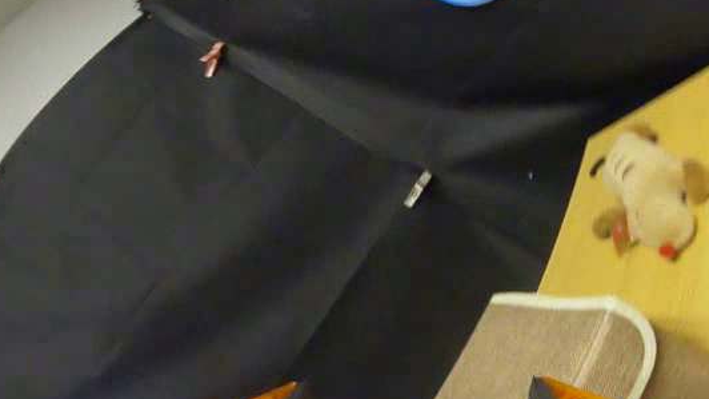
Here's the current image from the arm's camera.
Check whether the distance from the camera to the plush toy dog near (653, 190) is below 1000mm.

yes

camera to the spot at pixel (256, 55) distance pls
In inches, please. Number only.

48.2

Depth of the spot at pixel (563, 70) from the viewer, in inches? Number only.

28.7

